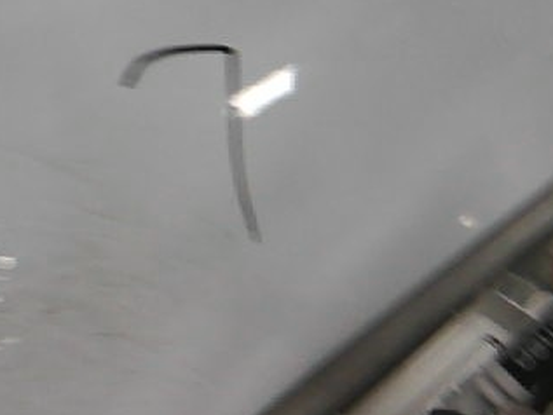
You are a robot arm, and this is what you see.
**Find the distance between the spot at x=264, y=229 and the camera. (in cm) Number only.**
34.4

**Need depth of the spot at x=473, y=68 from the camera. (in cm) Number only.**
42.4

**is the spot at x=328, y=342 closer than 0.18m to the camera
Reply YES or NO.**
NO

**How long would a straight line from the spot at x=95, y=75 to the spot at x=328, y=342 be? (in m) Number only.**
0.150

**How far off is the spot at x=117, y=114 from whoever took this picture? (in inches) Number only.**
11.9

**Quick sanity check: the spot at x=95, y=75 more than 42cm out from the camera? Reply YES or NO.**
NO

